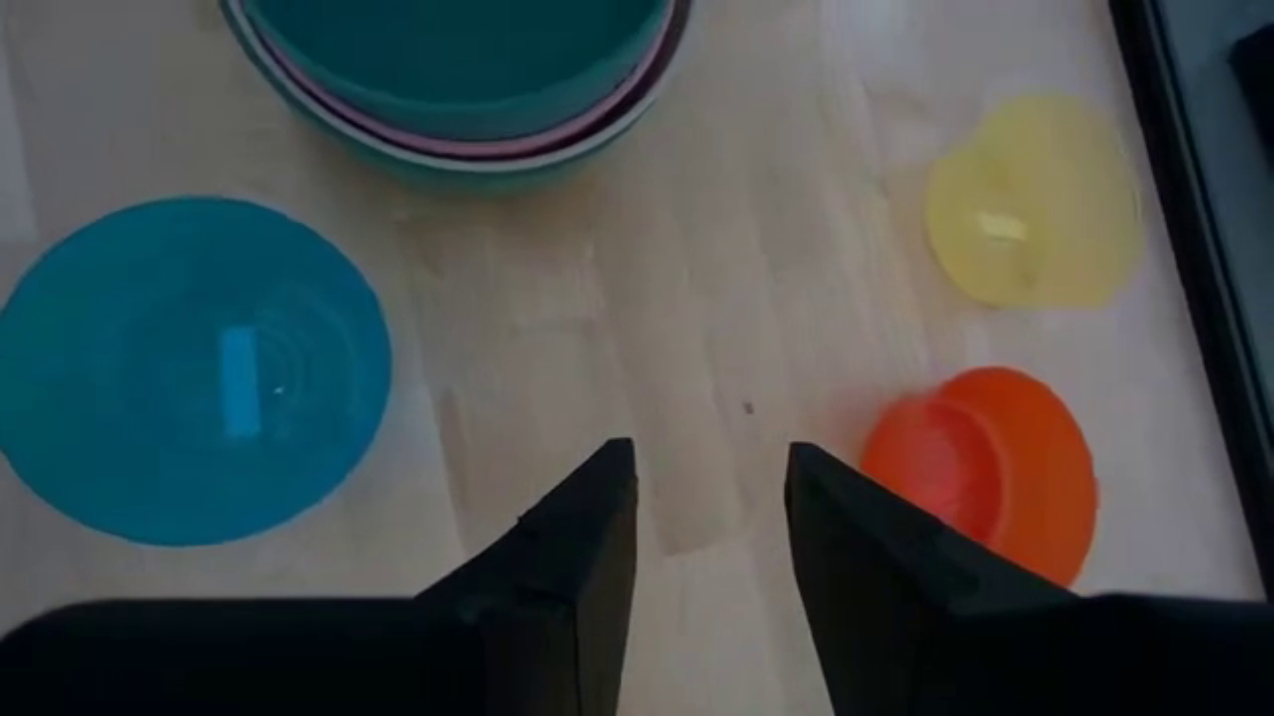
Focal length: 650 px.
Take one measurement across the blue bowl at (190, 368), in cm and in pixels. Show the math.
Actual size ≈ 12.2 cm
Edge pixels: (196, 199), (196, 543)
Size in the image = 543 − 199 = 344 px
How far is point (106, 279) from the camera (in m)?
0.229
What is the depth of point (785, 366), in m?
0.338
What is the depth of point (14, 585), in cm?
23.8
